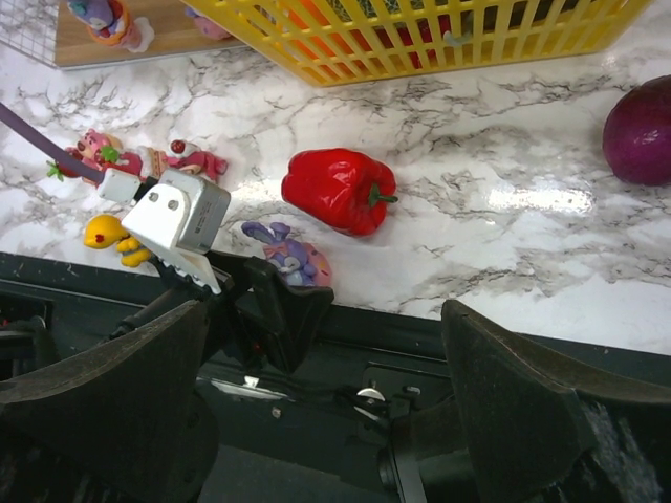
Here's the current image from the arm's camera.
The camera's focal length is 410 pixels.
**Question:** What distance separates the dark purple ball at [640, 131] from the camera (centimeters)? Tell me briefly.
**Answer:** The dark purple ball at [640, 131] sits 27.4cm from the camera.

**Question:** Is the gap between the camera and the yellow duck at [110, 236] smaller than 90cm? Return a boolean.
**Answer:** True

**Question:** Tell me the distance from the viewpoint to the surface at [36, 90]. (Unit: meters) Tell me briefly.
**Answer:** Measured from the camera, the surface at [36, 90] is 0.533m away.

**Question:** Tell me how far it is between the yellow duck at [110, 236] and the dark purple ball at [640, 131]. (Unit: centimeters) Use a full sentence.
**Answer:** The segment joining the yellow duck at [110, 236] and the dark purple ball at [640, 131] has a length of 47.1cm.

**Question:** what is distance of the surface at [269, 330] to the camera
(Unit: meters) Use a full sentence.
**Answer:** Seen from the camera, the surface at [269, 330] lies at a depth of 0.285m.

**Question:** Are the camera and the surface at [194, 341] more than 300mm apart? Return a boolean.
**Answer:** False

